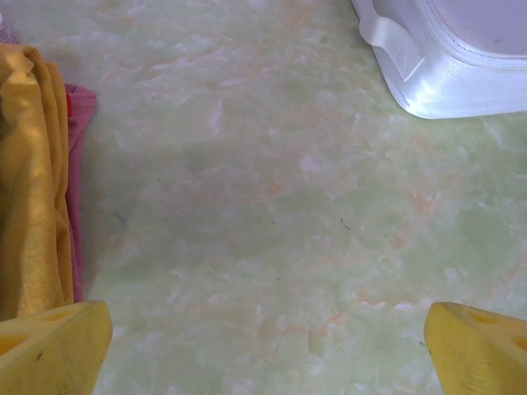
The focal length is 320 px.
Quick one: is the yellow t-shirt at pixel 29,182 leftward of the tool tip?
yes
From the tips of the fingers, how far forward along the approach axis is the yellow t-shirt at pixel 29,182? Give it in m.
about 0.107 meters
